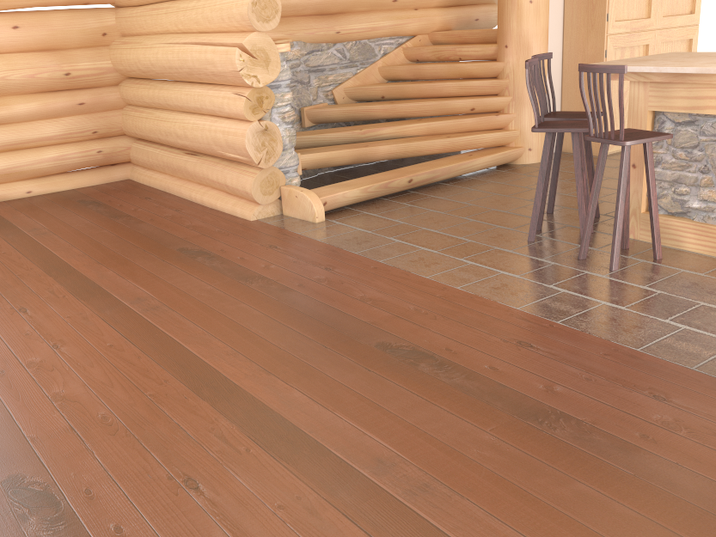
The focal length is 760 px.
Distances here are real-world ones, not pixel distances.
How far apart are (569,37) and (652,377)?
6104 millimetres

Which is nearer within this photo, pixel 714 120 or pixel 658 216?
pixel 714 120

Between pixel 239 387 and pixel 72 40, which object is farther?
pixel 72 40

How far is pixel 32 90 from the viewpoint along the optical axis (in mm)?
8485

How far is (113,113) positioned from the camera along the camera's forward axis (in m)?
9.08

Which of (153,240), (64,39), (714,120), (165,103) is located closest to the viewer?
(714,120)

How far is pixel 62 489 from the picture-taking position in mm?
3023

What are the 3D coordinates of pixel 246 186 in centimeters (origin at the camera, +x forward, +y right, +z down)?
(694, -101, -75)

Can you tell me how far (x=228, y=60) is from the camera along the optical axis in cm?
656

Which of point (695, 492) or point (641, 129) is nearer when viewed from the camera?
point (695, 492)

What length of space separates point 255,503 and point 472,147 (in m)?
6.14

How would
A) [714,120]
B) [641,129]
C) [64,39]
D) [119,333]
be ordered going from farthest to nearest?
[64,39], [641,129], [714,120], [119,333]

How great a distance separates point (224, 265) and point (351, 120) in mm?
3352

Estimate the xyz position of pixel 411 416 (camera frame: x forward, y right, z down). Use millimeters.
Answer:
(3407, 239, 664)

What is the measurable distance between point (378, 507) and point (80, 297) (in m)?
3.22

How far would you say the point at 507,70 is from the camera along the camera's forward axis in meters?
8.43

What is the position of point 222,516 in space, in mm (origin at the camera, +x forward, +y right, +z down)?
(2787, -502, 917)

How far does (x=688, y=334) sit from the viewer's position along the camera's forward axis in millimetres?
4049

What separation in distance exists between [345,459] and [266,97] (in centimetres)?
437

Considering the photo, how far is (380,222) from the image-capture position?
21.7 ft

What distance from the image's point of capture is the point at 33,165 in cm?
861

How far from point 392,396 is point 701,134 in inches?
120

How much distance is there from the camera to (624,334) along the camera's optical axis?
410cm
